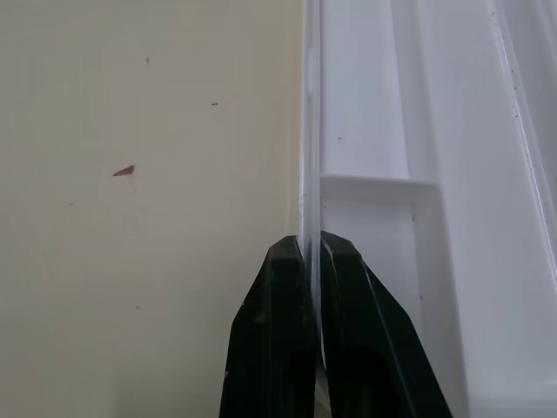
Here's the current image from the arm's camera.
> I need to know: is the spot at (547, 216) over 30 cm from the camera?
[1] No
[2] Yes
1
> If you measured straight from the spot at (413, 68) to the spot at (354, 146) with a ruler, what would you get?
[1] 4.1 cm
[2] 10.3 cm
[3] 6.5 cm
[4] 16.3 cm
1
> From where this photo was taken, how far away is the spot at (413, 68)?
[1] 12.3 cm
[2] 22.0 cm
1
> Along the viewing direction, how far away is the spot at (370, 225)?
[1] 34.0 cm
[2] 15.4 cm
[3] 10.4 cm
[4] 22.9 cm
3
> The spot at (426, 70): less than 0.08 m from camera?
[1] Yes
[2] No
2
